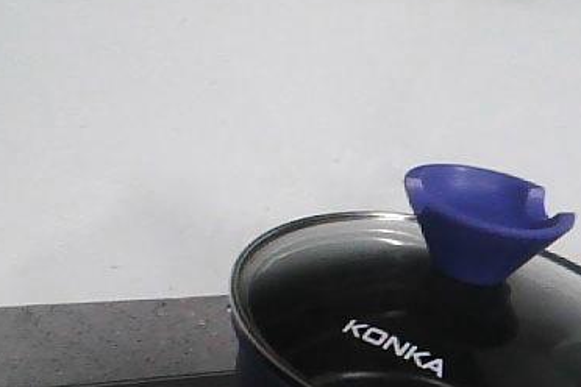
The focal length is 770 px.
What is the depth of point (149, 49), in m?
0.450
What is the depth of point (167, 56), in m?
0.456
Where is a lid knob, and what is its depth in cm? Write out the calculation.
Location: (505, 234)
Opposite edges: (416, 214), (553, 241)
Size in pixels = sqrt((553 - 416)**2 + (241 - 214)**2) = 140 px
Actual size ~ 4.4 cm
Distance from the camera = focal length * actual size / size in pixels = 770 * 4.4 / 140 = 24.2 cm
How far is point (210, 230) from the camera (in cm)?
52.4
